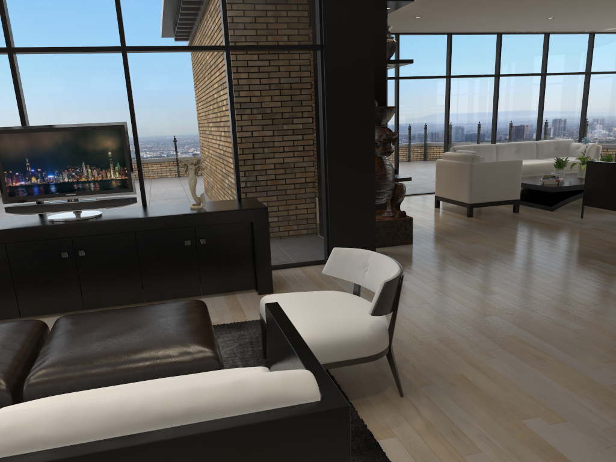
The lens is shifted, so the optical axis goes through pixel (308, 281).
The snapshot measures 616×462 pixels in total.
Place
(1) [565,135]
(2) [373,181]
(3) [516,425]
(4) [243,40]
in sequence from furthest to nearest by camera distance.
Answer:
(1) [565,135], (2) [373,181], (4) [243,40], (3) [516,425]

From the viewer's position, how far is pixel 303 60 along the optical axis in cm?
483

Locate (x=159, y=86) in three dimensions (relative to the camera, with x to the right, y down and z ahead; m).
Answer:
(-1.28, -1.68, 4.58)

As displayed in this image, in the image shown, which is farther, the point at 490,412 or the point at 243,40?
the point at 243,40

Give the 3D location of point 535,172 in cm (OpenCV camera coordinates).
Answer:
(396, -191, 926)

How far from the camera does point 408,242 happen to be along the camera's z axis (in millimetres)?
6026

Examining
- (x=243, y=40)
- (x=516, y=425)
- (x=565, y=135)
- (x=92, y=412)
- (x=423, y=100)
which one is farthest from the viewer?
(x=565, y=135)

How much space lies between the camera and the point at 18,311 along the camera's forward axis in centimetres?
410

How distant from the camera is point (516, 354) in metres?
3.18

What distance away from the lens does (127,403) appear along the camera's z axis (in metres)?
1.21

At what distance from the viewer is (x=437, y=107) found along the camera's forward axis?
9491 millimetres

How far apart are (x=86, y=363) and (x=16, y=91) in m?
3.09

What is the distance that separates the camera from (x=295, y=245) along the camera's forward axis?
5291 mm

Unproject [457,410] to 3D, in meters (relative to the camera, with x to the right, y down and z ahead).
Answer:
(0.74, 0.63, 2.61)

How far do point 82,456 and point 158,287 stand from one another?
3.32 meters

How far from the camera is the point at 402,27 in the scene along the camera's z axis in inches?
331

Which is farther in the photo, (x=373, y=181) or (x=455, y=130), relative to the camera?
(x=455, y=130)

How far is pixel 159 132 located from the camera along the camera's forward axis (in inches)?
184

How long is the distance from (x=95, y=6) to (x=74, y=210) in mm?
1673

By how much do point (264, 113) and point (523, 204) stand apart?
196 inches

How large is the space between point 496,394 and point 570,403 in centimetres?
35

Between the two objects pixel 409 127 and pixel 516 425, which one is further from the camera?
pixel 409 127

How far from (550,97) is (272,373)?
10.5m
